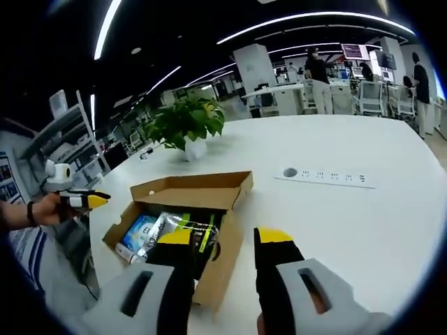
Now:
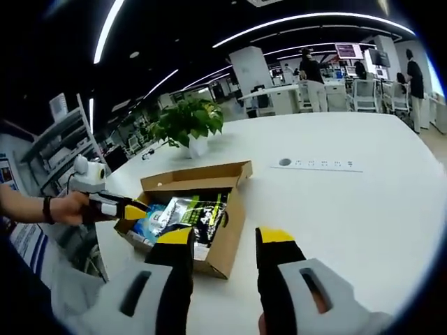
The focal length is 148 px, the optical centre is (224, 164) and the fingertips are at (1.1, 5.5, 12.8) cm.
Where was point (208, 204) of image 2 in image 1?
[199, 226]
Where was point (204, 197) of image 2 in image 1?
[195, 216]
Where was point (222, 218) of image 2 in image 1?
[213, 248]
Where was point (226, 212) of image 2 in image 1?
[218, 242]
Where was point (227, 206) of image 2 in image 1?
[220, 232]
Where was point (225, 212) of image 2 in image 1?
[216, 241]
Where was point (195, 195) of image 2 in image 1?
[185, 212]
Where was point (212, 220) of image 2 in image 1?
[203, 247]
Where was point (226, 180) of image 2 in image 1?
[224, 192]
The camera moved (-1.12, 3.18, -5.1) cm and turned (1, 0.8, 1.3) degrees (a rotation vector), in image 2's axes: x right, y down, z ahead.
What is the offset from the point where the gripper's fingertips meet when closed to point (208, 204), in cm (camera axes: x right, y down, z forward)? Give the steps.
In image 1: (199, 226)
Lens distortion: too large to triangulate
Depth ≈ 28.2 cm
Right of the camera ≈ -3.1 cm
Down from the camera ≈ 7.9 cm
From the fingertips = (right, down, depth) − fingertips = (-3.1, 7.9, 28.2) − (1.1, 5.5, 12.8) = (-4.2, 2.4, 15.4) cm
Would the fingertips close on that exact spot? no
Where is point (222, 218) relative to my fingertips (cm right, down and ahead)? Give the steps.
In image 1: (213, 248)
Lens distortion: too large to triangulate
Depth ≈ 21.2 cm
Right of the camera ≈ -0.3 cm
Down from the camera ≈ 8.0 cm
From the fingertips = (right, down, depth) − fingertips = (-0.3, 8.0, 21.2) − (1.1, 5.5, 12.8) = (-1.4, 2.5, 8.4) cm
Would the fingertips close on that exact spot? no
